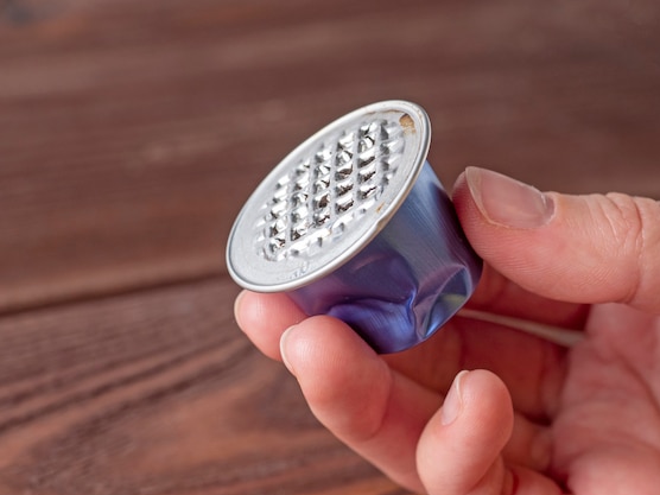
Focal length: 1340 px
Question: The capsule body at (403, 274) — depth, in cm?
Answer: 19.5 cm

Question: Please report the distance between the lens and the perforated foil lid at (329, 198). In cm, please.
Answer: 19.8 cm

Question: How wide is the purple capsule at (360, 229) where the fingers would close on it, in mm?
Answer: 34 mm

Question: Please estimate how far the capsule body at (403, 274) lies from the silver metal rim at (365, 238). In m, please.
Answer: 0.012 m

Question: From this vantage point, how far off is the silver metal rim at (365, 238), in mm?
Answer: 185 mm

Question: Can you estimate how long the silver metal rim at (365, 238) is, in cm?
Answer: 3.7 cm

